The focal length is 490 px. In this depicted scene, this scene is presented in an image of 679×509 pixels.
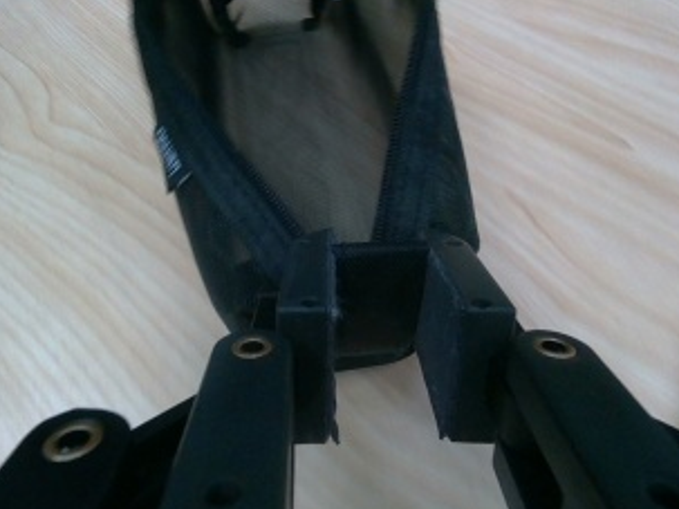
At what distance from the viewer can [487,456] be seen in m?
0.150

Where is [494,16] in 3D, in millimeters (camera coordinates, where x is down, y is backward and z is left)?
(-131, -268, -85)

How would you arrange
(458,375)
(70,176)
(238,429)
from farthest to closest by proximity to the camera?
(70,176) → (458,375) → (238,429)

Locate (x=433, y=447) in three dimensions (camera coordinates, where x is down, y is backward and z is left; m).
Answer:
(0.060, -0.152, -0.029)

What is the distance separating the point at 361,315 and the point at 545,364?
0.042m

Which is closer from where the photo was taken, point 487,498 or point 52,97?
point 487,498

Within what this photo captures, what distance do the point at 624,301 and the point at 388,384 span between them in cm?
9.1

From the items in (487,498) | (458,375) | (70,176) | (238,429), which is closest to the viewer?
(238,429)

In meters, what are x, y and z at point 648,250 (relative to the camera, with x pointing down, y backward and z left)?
(-0.002, -0.188, -0.118)

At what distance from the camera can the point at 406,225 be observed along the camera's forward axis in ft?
0.408

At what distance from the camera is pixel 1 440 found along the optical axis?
0.155m

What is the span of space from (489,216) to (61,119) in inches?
8.10

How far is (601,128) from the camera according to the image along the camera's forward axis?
0.222 metres

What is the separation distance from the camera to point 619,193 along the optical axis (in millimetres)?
203

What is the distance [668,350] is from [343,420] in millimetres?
113

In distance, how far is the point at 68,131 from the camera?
22.8 centimetres

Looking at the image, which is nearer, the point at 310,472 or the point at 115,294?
the point at 310,472

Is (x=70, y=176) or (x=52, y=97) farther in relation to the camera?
(x=52, y=97)

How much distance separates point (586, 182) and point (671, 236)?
0.122ft

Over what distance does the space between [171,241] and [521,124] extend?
0.163 m

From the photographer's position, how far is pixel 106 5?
0.283 meters

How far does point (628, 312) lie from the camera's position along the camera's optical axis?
17.5cm

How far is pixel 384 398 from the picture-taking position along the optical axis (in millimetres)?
160
